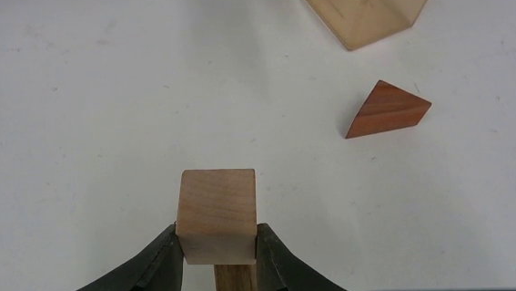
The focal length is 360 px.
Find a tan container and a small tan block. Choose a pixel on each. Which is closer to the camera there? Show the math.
Tan container: pixel (368, 3), depth ≈ 27.2 cm
Small tan block: pixel (216, 220), depth ≈ 13.2 cm
Comparison: 13.2 < 27.2
Closer: small tan block
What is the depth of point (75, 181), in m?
0.277
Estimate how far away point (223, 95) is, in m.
0.306
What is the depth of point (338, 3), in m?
0.302
